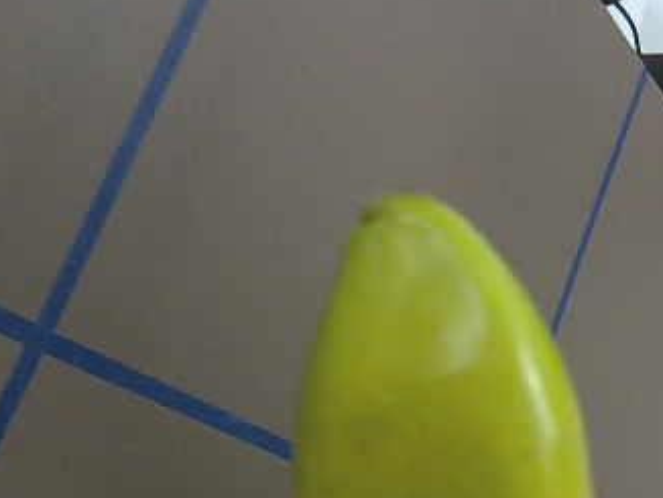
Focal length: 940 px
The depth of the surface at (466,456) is 12 cm.
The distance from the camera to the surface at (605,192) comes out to 74 cm.
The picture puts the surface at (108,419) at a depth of 44 cm.
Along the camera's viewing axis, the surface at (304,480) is 13 cm out.
